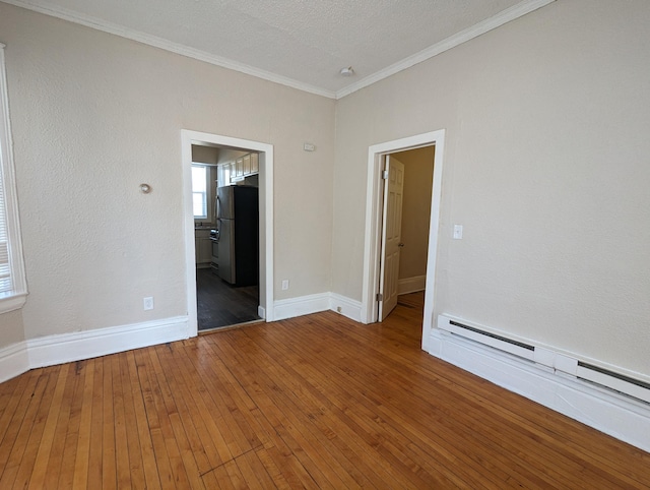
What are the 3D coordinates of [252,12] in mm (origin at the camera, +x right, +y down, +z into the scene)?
(-571, -1825, 2303)

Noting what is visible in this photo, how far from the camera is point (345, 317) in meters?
3.87

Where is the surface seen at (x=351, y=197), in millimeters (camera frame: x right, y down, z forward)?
(346, -608, 3768)

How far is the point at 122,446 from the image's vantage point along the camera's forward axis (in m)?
1.68

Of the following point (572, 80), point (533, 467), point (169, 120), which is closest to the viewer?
point (533, 467)

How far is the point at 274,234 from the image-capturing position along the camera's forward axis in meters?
3.61

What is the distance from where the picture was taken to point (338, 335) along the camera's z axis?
3289mm

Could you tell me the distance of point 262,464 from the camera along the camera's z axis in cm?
159

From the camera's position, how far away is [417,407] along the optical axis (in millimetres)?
2090

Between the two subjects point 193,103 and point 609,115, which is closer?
point 609,115

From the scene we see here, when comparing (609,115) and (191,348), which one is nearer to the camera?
(609,115)

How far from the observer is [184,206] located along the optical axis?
9.79 ft

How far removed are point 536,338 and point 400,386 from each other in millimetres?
1084

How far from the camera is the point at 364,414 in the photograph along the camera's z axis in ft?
6.56

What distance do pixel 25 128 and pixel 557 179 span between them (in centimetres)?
399

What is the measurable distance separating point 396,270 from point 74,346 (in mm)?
3688

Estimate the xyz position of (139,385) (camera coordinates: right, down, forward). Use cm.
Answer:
(-143, 108, 226)

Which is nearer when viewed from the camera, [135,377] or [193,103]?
[135,377]

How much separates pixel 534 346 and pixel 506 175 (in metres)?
1.31

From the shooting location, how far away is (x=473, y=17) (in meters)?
2.31

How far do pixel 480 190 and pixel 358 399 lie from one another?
6.40ft

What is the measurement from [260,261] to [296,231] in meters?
0.60

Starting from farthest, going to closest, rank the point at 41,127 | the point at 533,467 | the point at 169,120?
the point at 169,120
the point at 41,127
the point at 533,467
